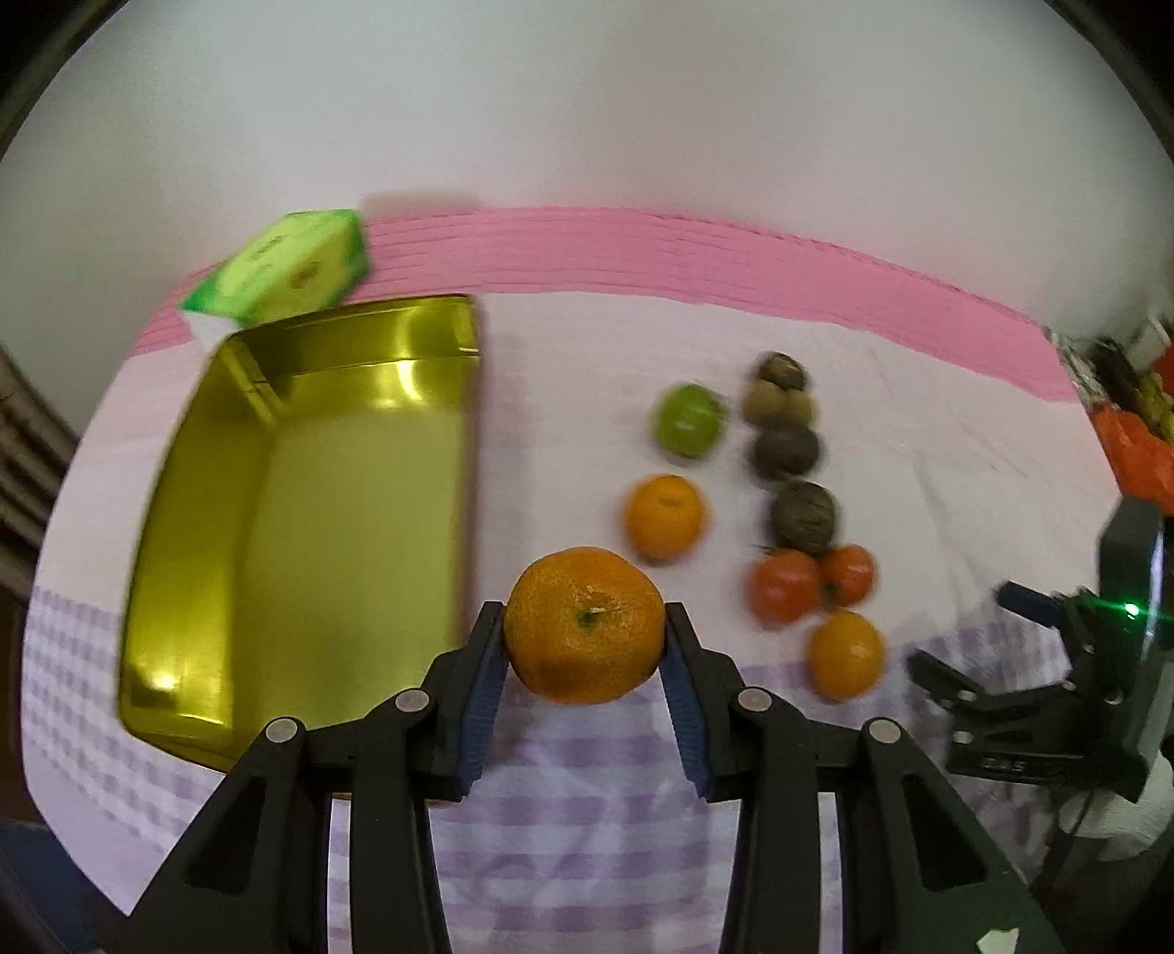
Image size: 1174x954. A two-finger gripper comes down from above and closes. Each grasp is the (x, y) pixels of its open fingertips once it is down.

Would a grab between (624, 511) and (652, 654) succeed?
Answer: No

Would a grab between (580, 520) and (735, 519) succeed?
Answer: Yes

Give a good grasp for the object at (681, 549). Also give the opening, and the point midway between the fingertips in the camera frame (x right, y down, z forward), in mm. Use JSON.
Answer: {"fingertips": [[605, 498], [719, 554]], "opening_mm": 60, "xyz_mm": [37, 13, 209]}

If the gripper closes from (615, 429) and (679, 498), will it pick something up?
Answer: No

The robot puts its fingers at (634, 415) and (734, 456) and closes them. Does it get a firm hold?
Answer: Yes

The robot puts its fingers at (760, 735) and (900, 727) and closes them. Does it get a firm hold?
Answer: No

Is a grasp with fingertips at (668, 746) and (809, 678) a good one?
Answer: No

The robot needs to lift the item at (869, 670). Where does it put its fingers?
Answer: [[777, 695], [883, 631]]

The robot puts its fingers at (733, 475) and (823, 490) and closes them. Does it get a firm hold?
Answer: Yes

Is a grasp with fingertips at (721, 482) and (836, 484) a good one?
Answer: Yes

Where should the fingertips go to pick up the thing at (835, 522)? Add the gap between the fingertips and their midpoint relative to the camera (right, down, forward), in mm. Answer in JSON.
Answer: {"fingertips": [[723, 463], [828, 486]], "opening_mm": 64, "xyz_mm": [105, -13, 227]}

